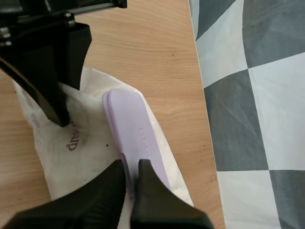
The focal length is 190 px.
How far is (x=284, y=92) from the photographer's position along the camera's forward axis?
25.5 centimetres

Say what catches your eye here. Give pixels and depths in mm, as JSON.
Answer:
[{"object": "lilac lid", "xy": [131, 124], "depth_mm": 136}]

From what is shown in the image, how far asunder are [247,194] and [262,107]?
0.14 metres

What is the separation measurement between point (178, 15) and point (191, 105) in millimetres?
168

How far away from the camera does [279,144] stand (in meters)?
0.26

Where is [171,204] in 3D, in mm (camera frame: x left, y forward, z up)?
(-6, 61, -29)

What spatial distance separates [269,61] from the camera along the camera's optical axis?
0.27 m

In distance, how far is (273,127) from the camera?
0.26 meters

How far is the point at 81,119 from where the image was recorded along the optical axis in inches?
5.71

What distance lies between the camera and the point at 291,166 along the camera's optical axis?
0.25 metres

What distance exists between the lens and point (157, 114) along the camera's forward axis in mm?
271

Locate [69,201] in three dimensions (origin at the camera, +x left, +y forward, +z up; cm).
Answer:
(2.9, 6.2, -2.9)

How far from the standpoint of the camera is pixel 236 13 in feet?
1.02

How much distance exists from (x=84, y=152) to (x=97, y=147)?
0.48 inches

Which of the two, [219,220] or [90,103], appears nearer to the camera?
[90,103]

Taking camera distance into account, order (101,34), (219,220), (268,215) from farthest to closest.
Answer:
(219,220)
(268,215)
(101,34)

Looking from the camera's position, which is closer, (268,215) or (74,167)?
(74,167)

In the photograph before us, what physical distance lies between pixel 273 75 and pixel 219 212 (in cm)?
23.0
